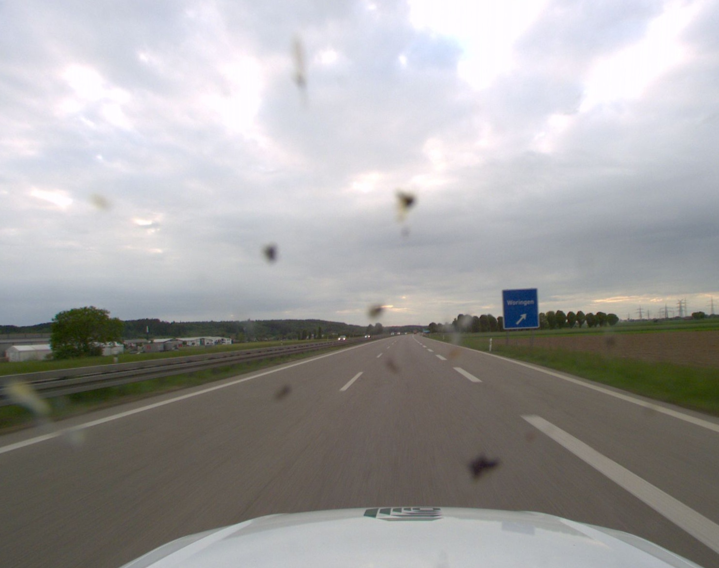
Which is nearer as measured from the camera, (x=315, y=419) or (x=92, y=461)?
(x=92, y=461)

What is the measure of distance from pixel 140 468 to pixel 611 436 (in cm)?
623

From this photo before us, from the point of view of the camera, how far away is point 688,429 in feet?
21.5

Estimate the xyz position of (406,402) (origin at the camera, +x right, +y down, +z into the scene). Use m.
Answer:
(1.06, 2.59, 10.12)

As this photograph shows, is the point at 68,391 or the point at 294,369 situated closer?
the point at 68,391

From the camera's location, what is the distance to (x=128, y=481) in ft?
16.5

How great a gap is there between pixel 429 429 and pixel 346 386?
265 inches

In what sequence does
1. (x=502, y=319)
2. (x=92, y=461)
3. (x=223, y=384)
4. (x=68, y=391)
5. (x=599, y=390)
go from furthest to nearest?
1. (x=502, y=319)
2. (x=223, y=384)
3. (x=599, y=390)
4. (x=68, y=391)
5. (x=92, y=461)

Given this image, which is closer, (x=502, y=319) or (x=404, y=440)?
(x=404, y=440)

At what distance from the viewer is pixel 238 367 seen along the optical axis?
69.9 feet

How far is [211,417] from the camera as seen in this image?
29.6 feet

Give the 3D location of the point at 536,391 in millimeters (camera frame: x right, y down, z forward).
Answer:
(4454, 2658, 11197)

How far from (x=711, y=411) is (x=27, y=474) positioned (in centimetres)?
1063

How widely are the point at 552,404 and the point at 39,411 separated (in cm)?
1034

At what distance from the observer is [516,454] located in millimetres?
5518

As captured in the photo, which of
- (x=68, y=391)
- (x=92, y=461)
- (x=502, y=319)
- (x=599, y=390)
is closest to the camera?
(x=92, y=461)

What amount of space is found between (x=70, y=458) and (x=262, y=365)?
17316 millimetres

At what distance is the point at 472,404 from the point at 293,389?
5.66 m

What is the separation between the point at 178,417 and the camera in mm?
9198

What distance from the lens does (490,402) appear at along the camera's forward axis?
979cm

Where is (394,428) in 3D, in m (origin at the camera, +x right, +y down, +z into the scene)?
(0.57, 2.30, 7.32)

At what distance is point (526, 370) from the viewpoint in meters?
17.7

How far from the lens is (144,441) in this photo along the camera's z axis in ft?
23.1
